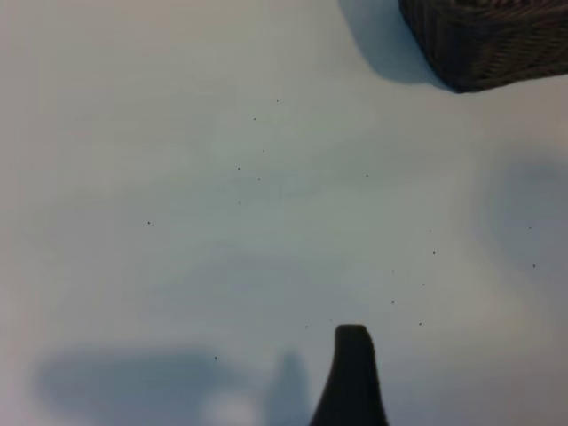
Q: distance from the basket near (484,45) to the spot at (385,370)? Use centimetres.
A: 19.7 centimetres
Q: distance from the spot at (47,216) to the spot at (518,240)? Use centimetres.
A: 28.0 centimetres
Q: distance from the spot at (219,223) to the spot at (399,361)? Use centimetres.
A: 12.7 centimetres
